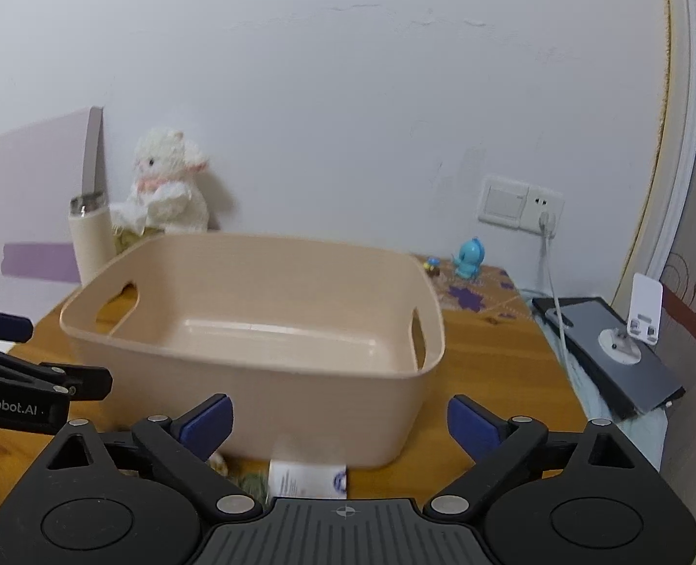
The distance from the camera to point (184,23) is 503 millimeters.
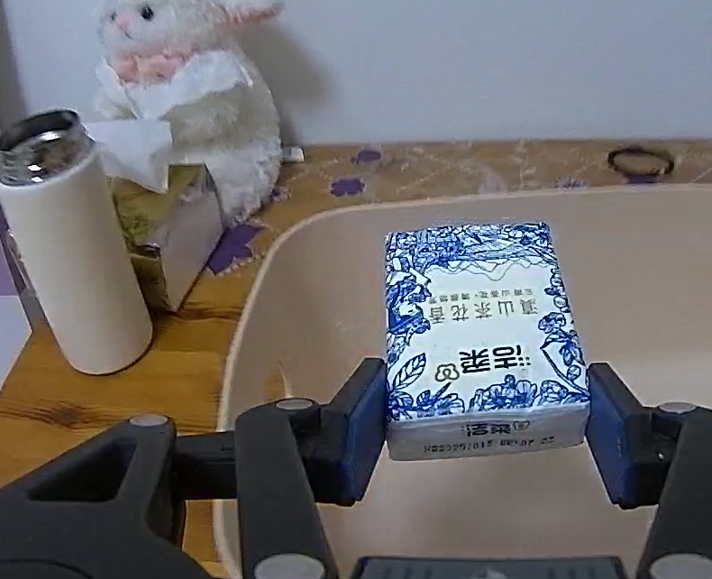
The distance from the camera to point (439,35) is 550 millimeters.
